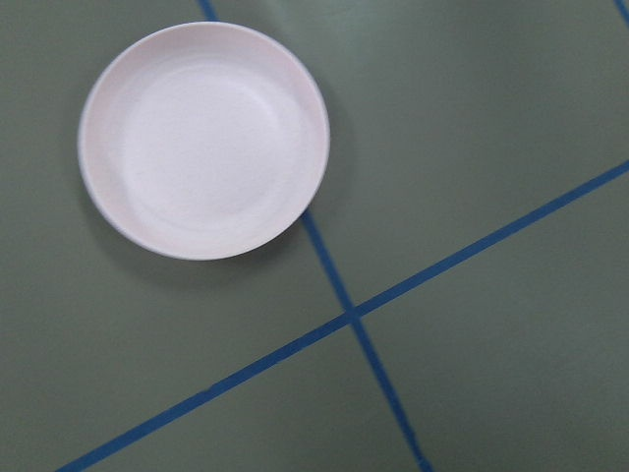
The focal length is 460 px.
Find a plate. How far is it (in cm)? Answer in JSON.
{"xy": [203, 128], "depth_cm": 40.3}
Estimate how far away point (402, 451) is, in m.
0.394
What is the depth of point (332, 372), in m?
0.395
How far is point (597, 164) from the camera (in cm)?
45.4
